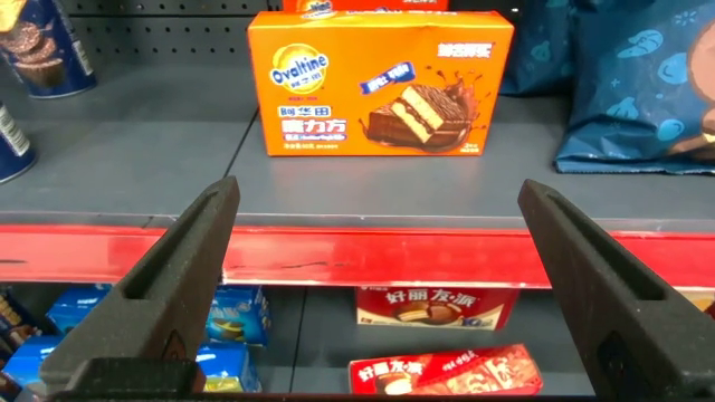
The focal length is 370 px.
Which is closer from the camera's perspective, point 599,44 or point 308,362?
point 599,44

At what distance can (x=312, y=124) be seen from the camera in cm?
29.2

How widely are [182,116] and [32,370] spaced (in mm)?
381

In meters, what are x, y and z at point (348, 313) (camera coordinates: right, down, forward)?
(-0.015, 0.193, 0.627)

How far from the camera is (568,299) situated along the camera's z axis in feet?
0.315

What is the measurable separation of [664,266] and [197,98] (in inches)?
17.01

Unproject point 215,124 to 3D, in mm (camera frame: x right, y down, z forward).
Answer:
(-136, -72, 354)

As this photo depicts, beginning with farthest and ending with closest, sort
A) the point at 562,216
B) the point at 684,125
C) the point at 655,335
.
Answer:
the point at 684,125
the point at 562,216
the point at 655,335

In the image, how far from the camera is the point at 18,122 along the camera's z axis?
35.2cm

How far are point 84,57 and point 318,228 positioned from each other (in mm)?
358

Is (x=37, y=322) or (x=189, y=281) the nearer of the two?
(x=189, y=281)

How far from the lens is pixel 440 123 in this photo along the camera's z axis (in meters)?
0.297

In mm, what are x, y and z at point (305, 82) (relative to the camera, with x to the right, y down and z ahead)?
(-37, -86, 269)

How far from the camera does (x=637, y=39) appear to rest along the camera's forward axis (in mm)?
263

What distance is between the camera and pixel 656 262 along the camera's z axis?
0.793ft

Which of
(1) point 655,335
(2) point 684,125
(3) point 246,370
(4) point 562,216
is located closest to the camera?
(1) point 655,335

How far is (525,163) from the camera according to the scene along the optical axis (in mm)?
299

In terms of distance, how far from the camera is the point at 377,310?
1.962 ft

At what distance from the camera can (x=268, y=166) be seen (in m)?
0.297

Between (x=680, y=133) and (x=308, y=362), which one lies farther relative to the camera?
(x=308, y=362)

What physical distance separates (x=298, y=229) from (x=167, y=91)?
0.278m

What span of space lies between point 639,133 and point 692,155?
44 millimetres

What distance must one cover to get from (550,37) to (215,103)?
33.8 cm
